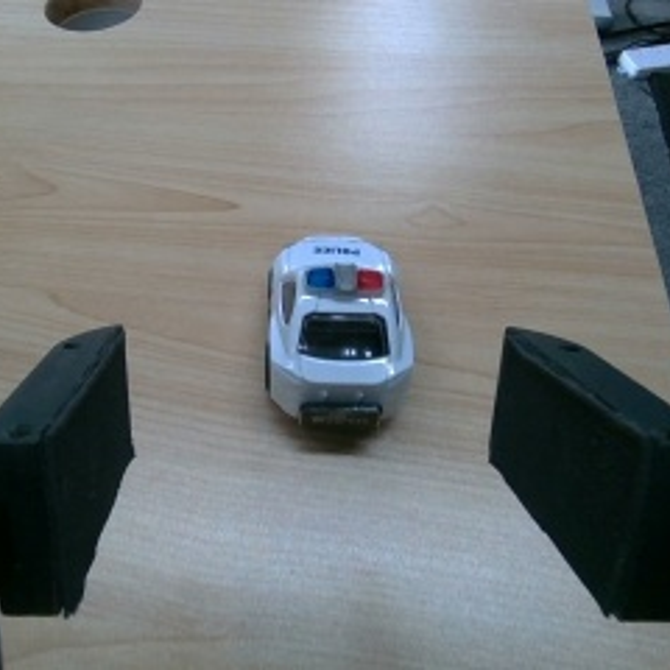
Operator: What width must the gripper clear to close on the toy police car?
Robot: Approx. 3.8 cm.
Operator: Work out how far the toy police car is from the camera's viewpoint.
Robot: Approx. 16.2 cm.
